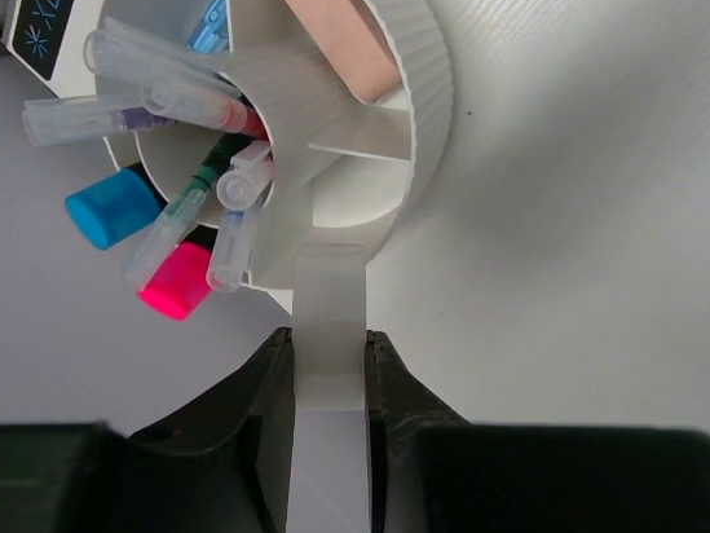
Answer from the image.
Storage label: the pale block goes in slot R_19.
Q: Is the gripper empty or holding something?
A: Holding something
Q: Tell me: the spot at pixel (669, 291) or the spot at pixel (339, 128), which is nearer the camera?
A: spot at pixel (339, 128)
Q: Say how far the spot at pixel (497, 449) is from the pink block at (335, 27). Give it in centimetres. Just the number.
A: 20.2
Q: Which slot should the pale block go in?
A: R_19
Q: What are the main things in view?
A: White round organizer, pens with clear caps, blue and hot pink caps, pinkish block, pale block, black gripper
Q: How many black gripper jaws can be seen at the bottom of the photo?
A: Two
